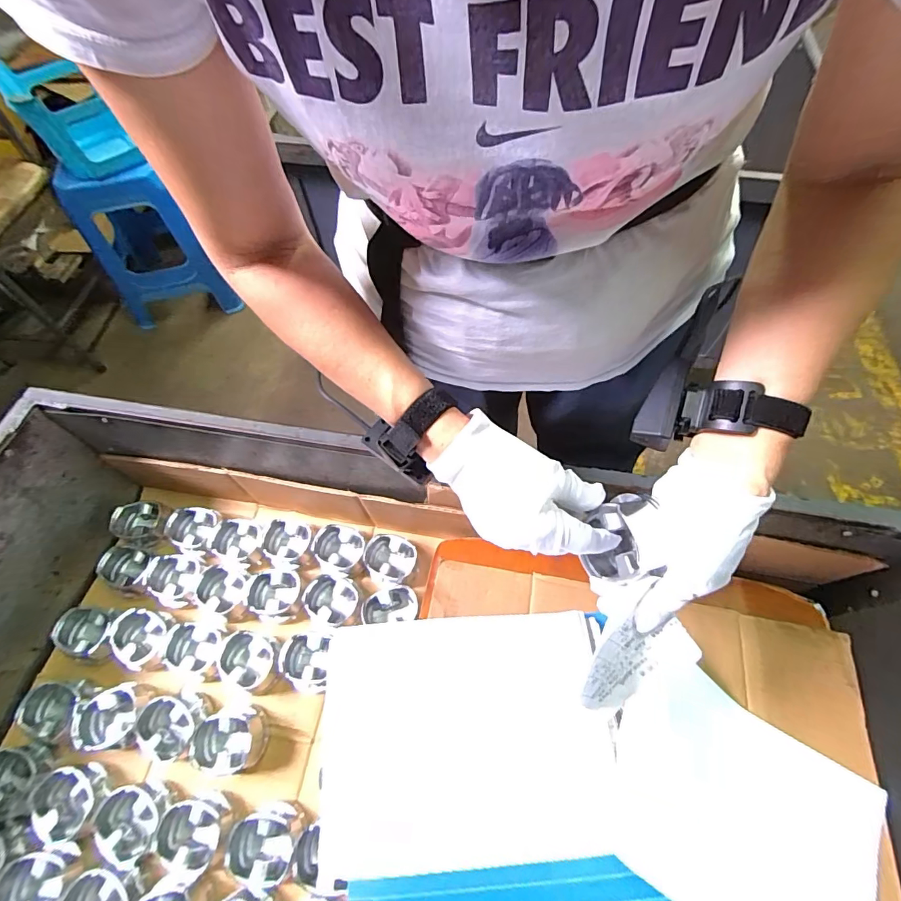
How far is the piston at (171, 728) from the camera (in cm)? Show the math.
Endpoints: (136, 723), (199, 722)
True span ≈ 8.2 cm
Span in the image = √((199 - 136)² + (723 - 722)²) = 63 px
Focal length ≈ 460 px
Distance from the camera = focal length × true span / span in the image = 460 × 8.2 / 63 = 59.9 cm
